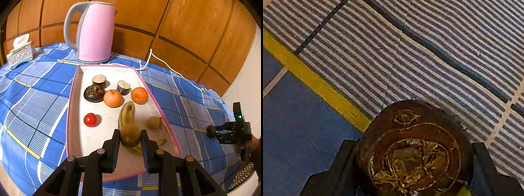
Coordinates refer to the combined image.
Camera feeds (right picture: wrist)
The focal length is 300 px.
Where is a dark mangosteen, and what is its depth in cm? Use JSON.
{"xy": [414, 163], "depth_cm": 10.1}
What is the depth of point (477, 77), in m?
0.14
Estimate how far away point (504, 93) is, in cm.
13.8
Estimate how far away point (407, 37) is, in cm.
14.3
